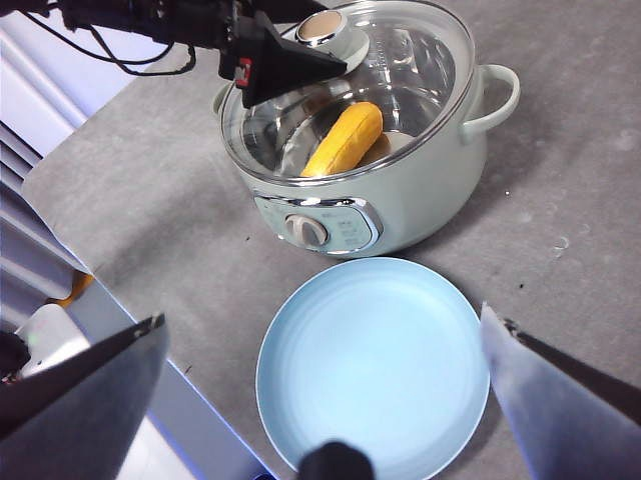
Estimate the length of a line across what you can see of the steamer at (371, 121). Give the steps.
True size: about 24.1 cm
Edges: (266, 219), (470, 31)
Apparent size = sqrt((470 - 266)^2 + (219 - 31)^2) = 277 px
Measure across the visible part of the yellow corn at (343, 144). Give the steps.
True size: about 4.2 cm
Edges: (329, 132), (361, 160)
Apparent size = sqrt((361 - 329)^2 + (160 - 132)^2) = 43 px
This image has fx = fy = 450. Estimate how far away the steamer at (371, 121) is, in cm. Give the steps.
Depth = focal length * true size / apparent size = 450 * 24.1 / 277 = 39.2 cm
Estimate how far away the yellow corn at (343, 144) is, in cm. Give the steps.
Depth = focal length * true size / apparent size = 450 * 4.2 / 43 = 44.0 cm
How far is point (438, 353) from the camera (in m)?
0.382
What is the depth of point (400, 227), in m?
0.399
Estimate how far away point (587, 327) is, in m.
0.361
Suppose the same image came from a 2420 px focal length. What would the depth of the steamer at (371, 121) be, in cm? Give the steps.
Depth = focal length * true size / apparent size = 2420 * 24.1 / 277 = 210.5 cm
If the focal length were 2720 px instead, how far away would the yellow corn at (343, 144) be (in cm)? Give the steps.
Depth = focal length * true size / apparent size = 2720 * 4.2 / 43 = 265.7 cm
